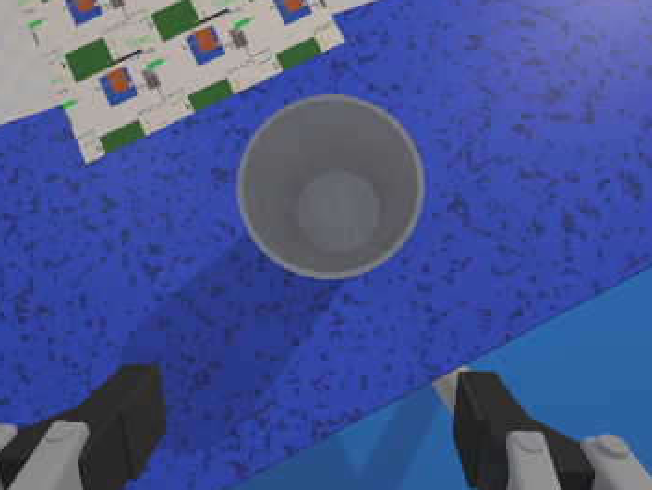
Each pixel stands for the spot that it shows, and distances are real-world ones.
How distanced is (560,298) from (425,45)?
0.203 metres

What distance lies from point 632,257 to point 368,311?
7.25 inches

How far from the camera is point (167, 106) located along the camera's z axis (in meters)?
0.308

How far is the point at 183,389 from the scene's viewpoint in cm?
29.4

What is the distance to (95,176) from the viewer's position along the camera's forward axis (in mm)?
309

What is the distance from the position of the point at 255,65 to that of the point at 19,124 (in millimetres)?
182

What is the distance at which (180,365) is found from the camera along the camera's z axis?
0.295 m

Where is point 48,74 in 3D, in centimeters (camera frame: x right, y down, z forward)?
(-20.8, -12.9, 31.7)

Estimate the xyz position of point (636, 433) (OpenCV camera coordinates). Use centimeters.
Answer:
(82.1, 49.5, 108.5)

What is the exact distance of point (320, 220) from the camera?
0.290 m

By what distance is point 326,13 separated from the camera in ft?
0.996

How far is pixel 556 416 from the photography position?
3.622 feet

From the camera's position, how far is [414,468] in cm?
112.5
